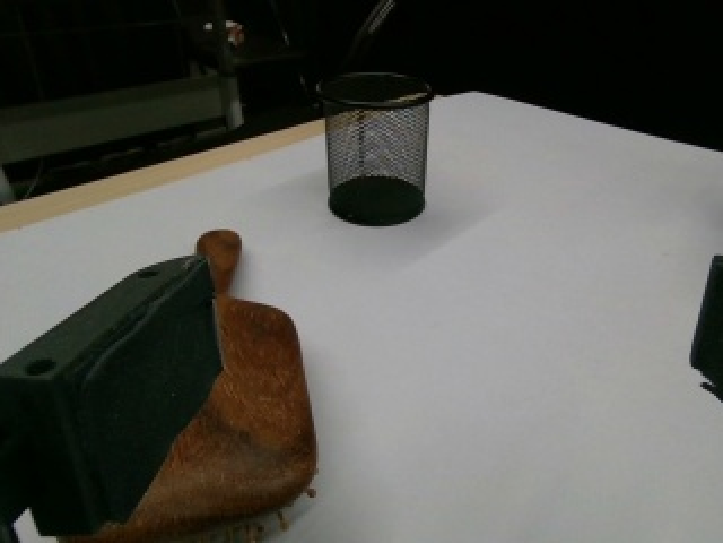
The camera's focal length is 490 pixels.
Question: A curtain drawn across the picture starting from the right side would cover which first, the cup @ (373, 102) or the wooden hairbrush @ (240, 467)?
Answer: the cup

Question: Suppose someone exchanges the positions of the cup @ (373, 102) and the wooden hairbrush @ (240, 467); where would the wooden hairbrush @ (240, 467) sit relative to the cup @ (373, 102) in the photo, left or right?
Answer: right

